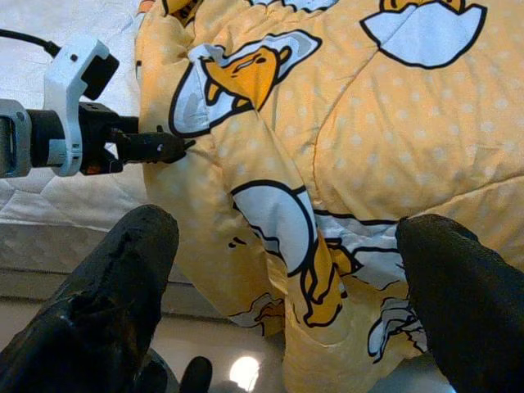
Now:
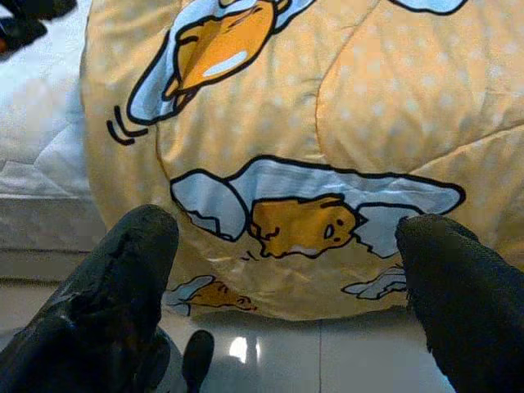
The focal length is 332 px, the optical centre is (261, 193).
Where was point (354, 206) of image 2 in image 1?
[350, 250]
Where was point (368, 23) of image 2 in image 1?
[364, 75]
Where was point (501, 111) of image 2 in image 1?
[493, 165]
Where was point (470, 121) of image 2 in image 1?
[463, 173]
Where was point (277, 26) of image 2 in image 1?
[279, 76]
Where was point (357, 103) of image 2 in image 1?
[353, 153]
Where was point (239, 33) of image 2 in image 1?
[242, 80]
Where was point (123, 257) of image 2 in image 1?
on the gripper
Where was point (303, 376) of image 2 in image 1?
out of view
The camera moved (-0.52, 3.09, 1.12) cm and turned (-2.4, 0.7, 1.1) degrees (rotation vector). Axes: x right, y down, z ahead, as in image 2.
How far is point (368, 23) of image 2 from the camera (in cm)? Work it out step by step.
In image 1: (364, 75)
Lens distortion: small
Corrected for the turn = (364, 75) rotated by (2.4, -0.7, -1.1) degrees = (359, 58)
Shift in y = 58 - 23 = 35 px
Pixels from centre = 58 - 193 = -135 px
Depth = (focal length * move down - pixels from centre * move ahead) / shift = (332 * 3.09 - (-135) * 1.12) / 35 = (1025.88 - (-151.2)) / 35 = 1177.08 / 35 = 33.6 cm
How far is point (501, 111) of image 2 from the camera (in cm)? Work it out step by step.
In image 1: (493, 165)
Lens distortion: small
Corrected for the turn = (493, 165) rotated by (2.4, -0.7, -1.1) degrees = (487, 147)
Shift in y = 147 - 111 = 36 px
Pixels from centre = 147 - 193 = -46 px
Depth = (focal length * move down - pixels from centre * move ahead) / shift = (332 * 3.09 - (-46) * 1.12) / 36 = (1025.88 - (-51.52)) / 36 = 1077.4 / 36 = 29.9 cm
